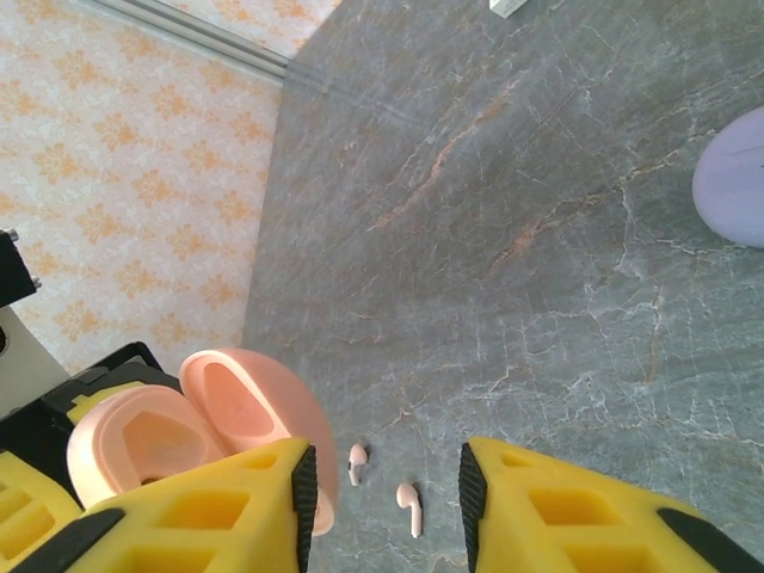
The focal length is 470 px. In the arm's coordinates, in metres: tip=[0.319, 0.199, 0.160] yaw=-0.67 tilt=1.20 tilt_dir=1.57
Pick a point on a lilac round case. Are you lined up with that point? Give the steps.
Lilac round case: at (734, 179)
Going straight down, the gripper lands at: (730, 457)
Gap right in the picture: about 0.032 m
Gap up in the picture: about 0.090 m
Picture right, in the arm's axes = (cos(yaw), sin(yaw)) = (cos(-0.67), sin(-0.67)) = (0.784, -0.621)
Picture up, in the arm's axes = (-sin(yaw), cos(yaw)) = (0.621, 0.784)
Move = gap right * picture right + gap up * picture up = 0.032 * (0.784, -0.621) + 0.090 * (0.621, 0.784) = (0.081, 0.051) m
Target = tip + move = (0.319, 0.199) + (0.081, 0.051) = (0.400, 0.250) m
Distance to move = sqrt(0.081^2 + 0.051^2) = 0.096 m
Lined up (within 0.02 m)? 0.096 >= 0.02, so no
